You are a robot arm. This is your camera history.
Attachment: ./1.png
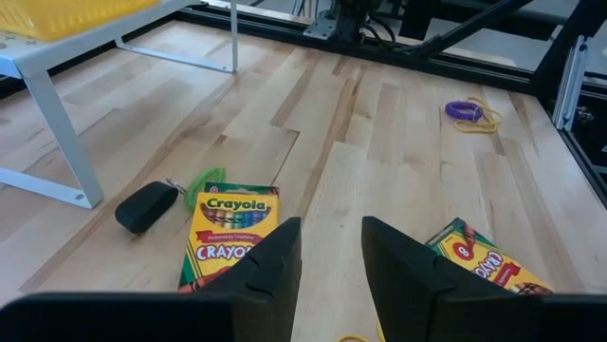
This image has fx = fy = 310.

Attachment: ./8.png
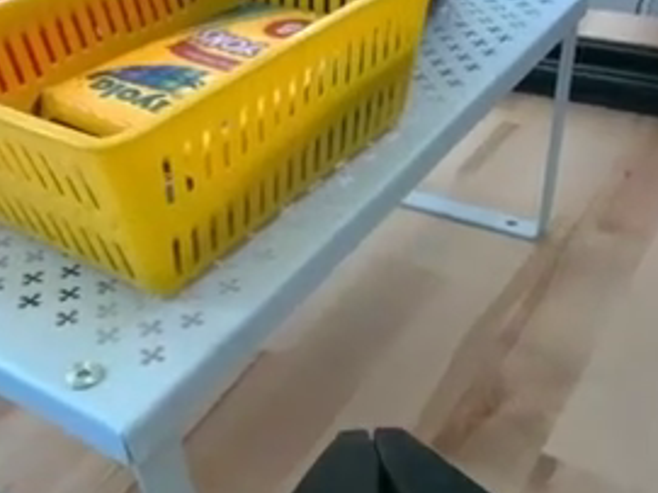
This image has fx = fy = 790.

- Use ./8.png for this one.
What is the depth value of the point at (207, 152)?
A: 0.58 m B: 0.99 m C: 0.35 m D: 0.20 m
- D: 0.20 m
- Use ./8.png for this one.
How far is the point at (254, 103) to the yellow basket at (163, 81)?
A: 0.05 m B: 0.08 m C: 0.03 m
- A: 0.05 m
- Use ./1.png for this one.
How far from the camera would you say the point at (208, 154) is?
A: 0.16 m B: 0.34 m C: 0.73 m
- B: 0.34 m
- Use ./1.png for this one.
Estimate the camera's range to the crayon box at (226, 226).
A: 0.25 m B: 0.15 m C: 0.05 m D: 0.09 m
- A: 0.25 m
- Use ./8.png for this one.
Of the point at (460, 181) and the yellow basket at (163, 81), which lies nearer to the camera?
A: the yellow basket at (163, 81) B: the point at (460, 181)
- A: the yellow basket at (163, 81)
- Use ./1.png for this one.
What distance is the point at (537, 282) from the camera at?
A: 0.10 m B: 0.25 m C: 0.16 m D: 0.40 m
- B: 0.25 m
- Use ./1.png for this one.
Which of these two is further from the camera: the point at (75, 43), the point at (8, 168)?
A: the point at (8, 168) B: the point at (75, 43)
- A: the point at (8, 168)
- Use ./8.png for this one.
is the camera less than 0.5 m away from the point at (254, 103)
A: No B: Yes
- B: Yes
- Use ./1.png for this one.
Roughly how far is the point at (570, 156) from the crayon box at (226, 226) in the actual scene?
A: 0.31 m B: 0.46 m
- B: 0.46 m
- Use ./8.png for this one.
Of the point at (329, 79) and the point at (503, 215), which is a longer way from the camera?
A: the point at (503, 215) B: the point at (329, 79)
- A: the point at (503, 215)
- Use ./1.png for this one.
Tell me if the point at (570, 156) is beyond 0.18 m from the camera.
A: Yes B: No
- A: Yes
